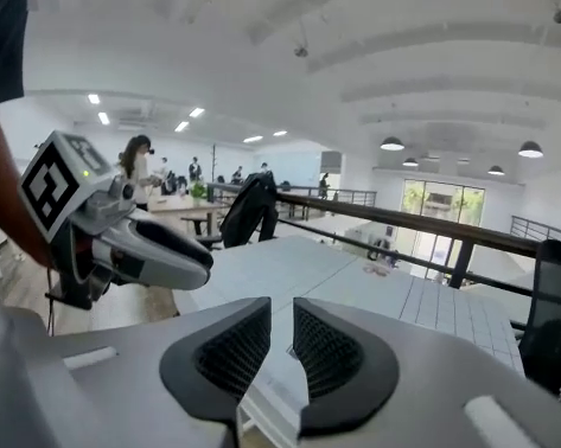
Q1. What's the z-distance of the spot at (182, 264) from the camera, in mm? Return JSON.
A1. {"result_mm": 143}

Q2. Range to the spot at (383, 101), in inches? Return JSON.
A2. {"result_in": 122.5}

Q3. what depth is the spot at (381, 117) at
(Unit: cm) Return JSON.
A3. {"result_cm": 365.9}

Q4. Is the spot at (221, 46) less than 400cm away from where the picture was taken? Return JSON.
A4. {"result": true}

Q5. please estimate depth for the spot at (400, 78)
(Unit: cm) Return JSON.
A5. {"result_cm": 234.8}

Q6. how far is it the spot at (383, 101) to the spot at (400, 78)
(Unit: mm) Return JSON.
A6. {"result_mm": 765}

